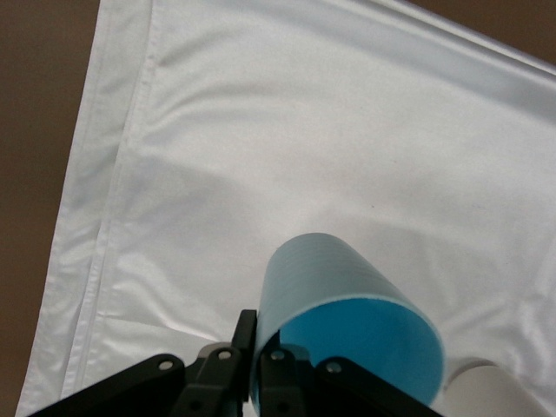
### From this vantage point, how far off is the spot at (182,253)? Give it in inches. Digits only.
13.2

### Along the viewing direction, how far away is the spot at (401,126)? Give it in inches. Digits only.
12.2

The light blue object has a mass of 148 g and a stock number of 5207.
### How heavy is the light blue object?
The light blue object has a mass of 148 g.

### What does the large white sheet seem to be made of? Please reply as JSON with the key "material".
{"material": "fabric"}

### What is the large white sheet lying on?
A brown surface

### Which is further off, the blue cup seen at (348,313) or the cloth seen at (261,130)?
cloth

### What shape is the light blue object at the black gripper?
It is a hollow, rounded tube shape with an open circular end.

